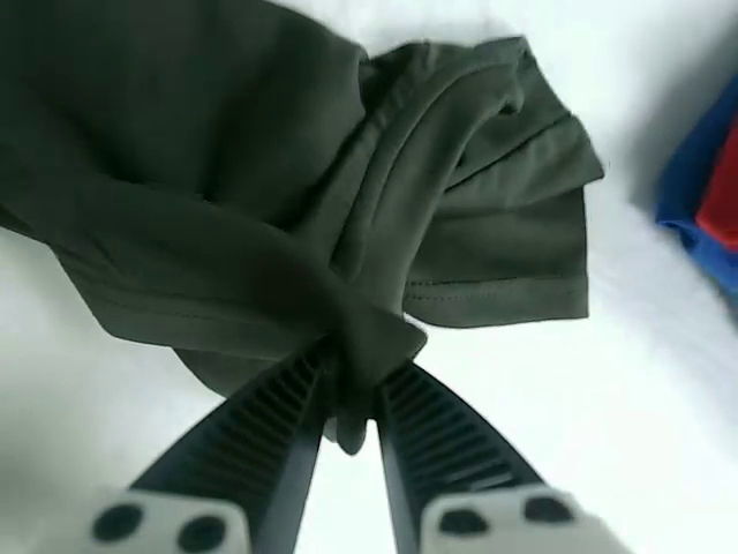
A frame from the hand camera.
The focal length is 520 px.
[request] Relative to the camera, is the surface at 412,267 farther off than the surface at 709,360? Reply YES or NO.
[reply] NO.
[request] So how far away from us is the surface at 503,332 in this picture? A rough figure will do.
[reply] Looks like 208 millimetres.
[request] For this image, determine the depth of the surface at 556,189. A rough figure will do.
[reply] Roughly 185 millimetres from the viewpoint.
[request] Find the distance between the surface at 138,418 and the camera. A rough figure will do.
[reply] Looks like 195 millimetres.
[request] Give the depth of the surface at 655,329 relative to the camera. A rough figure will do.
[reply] Close to 216 millimetres.
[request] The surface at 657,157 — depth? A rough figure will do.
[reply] Estimated at 209 millimetres.
